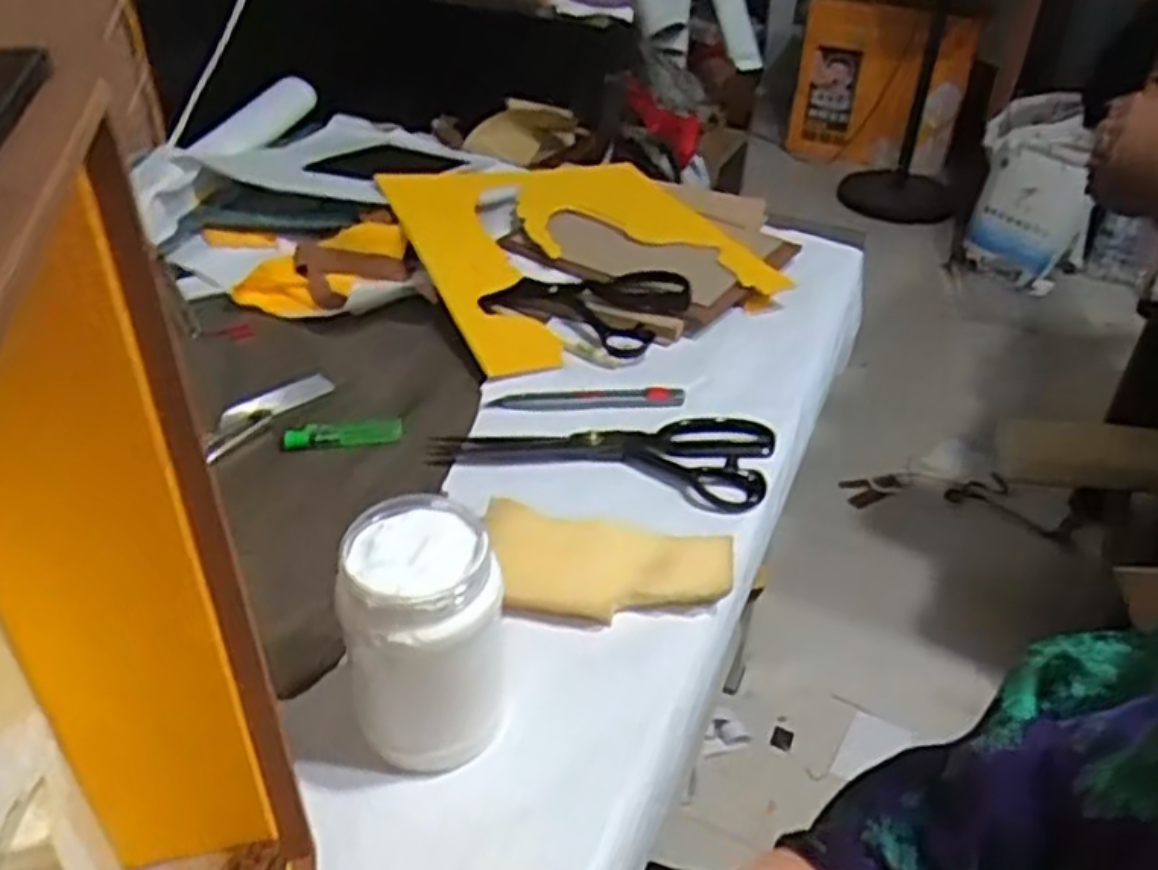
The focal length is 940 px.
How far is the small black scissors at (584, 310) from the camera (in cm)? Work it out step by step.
Edges: (480, 307), (690, 297)
Actual size across the view ~ 18.5 cm
Size in the image = sqrt((690 - 480)**2 + (307 - 297)**2) = 210 px
Depth = focal length * actual size / size in the image = 940 * 18.5 / 210 = 82.8 cm
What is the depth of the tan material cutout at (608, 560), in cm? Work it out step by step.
Edges: (490, 541), (733, 584)
Actual size across the view ~ 15.3 cm
Size in the image = sqrt((733 - 490)**2 + (584 - 541)**2) = 247 px
Depth = focal length * actual size / size in the image = 940 * 15.3 / 247 = 58.2 cm
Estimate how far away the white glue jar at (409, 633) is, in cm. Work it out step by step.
Edges: (414, 494), (426, 774)
Actual size across the view ~ 14.0 cm
Size in the image = sqrt((426 - 414)**2 + (774 - 494)**2) = 280 px
Depth = focal length * actual size / size in the image = 940 * 14.0 / 280 = 47.0 cm
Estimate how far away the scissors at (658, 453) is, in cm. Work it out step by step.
Edges: (432, 437), (768, 493)
Actual size across the view ~ 24.9 cm
Size in the image = sqrt((768 - 432)**2 + (493 - 437)**2) = 341 px
Depth = focal length * actual size / size in the image = 940 * 24.9 / 341 = 68.6 cm
